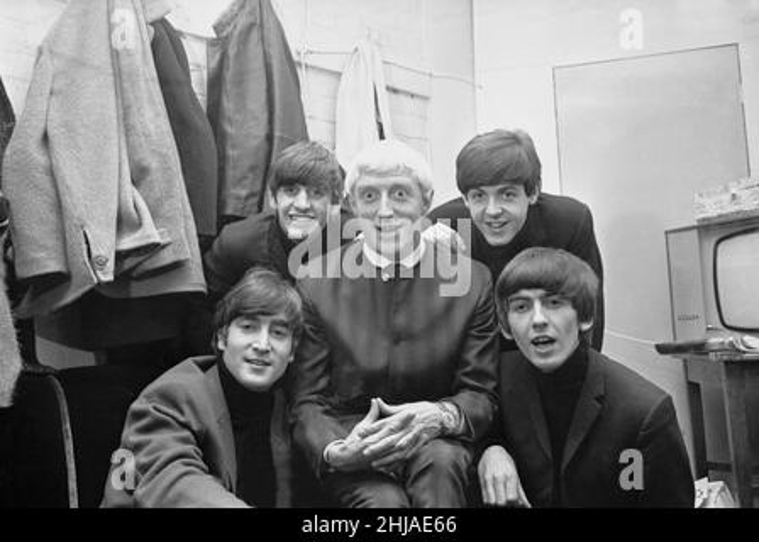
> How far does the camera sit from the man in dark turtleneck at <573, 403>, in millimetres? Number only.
3225
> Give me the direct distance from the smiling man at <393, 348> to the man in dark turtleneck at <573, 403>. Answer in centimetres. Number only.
51.8
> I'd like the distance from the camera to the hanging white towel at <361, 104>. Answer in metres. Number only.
3.479
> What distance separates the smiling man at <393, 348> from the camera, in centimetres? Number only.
326.0
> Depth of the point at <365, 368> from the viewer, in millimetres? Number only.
3243
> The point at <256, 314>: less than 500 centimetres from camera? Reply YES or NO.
YES
